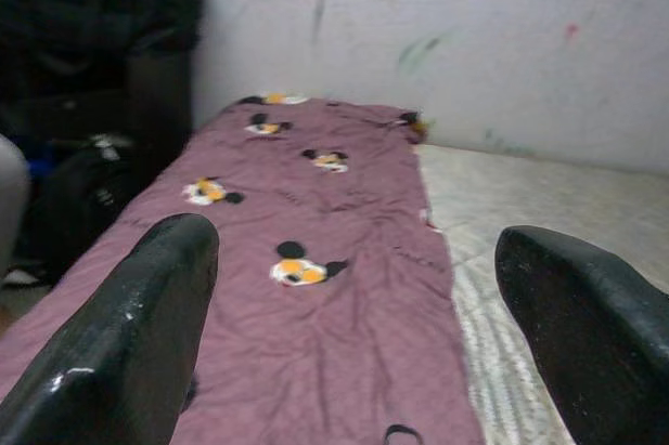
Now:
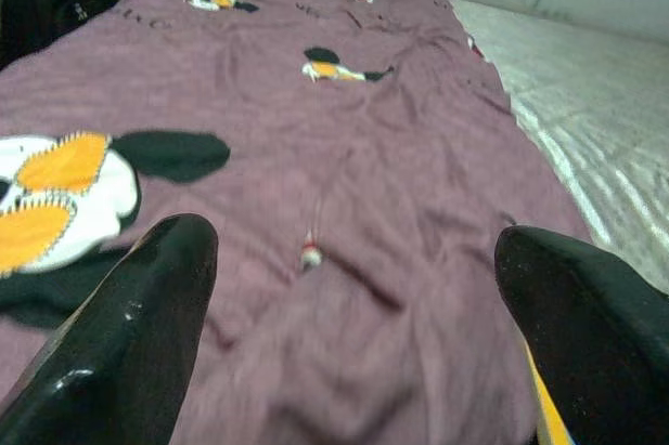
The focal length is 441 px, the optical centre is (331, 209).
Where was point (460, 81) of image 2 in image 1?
[407, 265]
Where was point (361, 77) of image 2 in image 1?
[322, 270]
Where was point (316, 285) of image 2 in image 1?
out of view
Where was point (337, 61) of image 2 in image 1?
[304, 254]
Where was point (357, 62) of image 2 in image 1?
[321, 252]
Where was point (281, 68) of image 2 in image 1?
[254, 273]
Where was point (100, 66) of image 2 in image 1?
hidden
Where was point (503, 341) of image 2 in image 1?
out of view
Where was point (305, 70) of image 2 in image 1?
[274, 272]
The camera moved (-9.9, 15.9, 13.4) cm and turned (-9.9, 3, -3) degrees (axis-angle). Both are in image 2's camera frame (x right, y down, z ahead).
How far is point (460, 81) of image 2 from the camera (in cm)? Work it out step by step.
In image 1: (407, 265)
Lens distortion: small
Corrected for the turn = (407, 265) rotated by (9.9, -3, 3) degrees = (382, 192)
Shift in y = 192 - 81 = 111 px
Pixels from centre = 192 - 209 = -17 px
Depth = (focal length · move down - pixels from centre · move ahead) / shift = (441 · 15.9 - (-17) · 13.4) / 111 = (7011.9 - (-227.8)) / 111 = 7239.7 / 111 = 65.2 cm
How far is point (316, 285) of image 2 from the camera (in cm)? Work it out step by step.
In image 1: out of view, so can't triangulate
Depth by eye ≈ 21.8 cm
